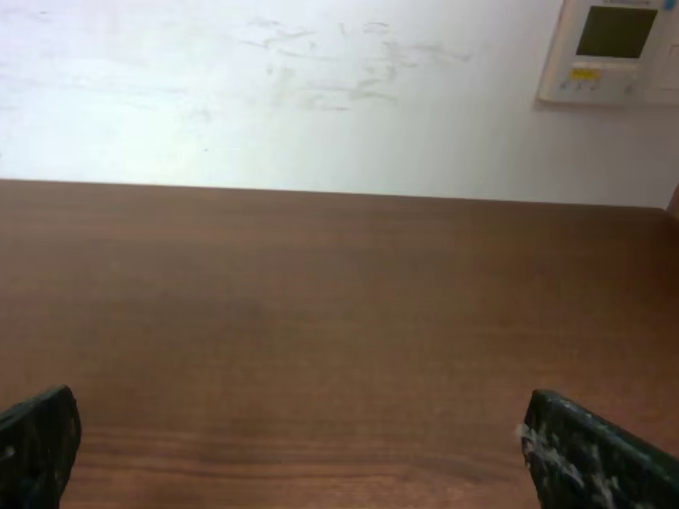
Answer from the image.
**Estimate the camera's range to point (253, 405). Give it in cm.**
30.4

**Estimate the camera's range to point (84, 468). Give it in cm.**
25.0

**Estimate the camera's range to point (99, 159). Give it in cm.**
56.7

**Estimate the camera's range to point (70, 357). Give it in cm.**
32.1

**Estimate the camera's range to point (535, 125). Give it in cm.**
60.2

